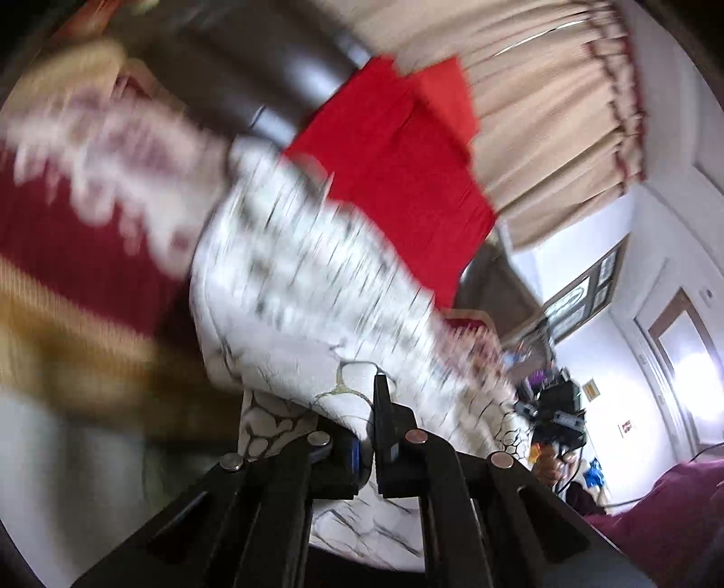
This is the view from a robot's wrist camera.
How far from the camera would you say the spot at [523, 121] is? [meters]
1.100 m
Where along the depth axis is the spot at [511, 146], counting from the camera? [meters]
1.219 m
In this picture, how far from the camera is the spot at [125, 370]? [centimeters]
16.2 cm
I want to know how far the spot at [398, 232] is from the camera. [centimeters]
83.6 cm
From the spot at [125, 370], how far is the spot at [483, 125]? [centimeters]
149.5 cm
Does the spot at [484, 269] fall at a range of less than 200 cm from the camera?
Yep
